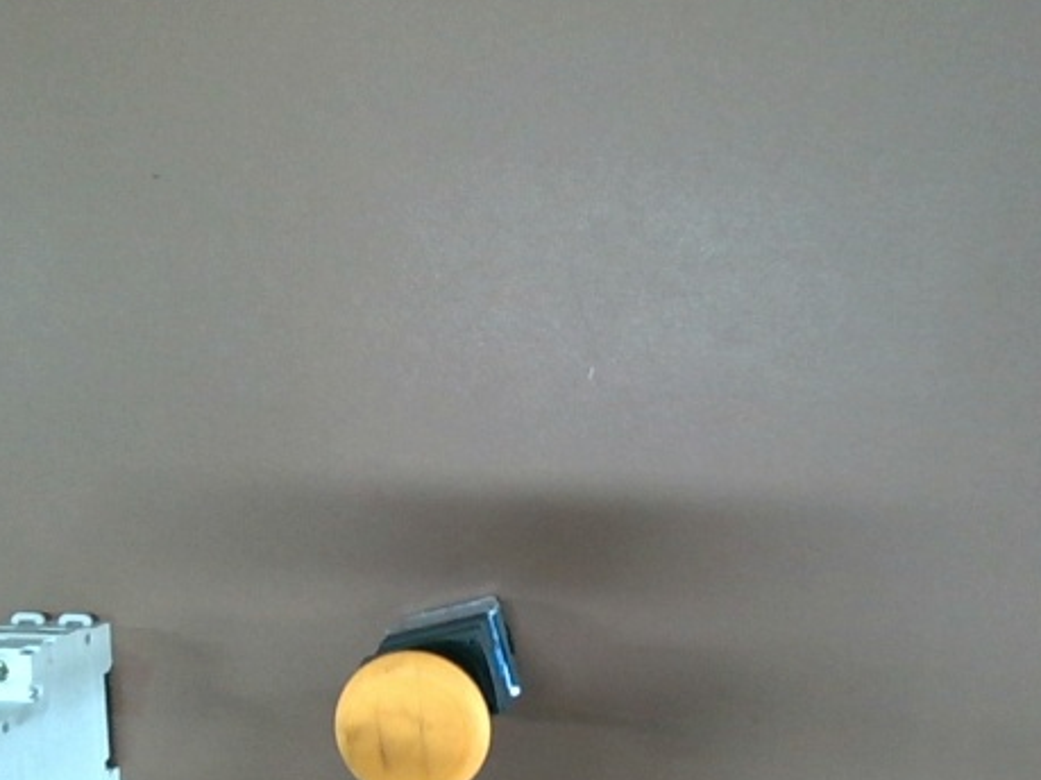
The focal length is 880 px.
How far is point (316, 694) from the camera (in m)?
0.298
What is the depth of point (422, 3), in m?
0.267
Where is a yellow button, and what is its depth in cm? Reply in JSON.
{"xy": [411, 719], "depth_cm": 21.7}
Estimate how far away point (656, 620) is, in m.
0.287
